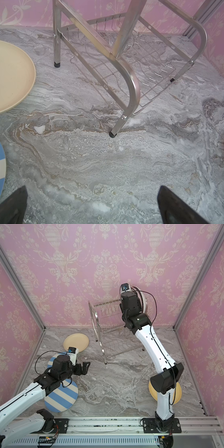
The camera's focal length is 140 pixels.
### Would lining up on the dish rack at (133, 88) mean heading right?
Yep

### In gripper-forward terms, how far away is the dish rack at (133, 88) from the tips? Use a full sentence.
In the pointing direction, the distance still to close between the jaws and the dish rack at (133, 88) is 13.0 cm.

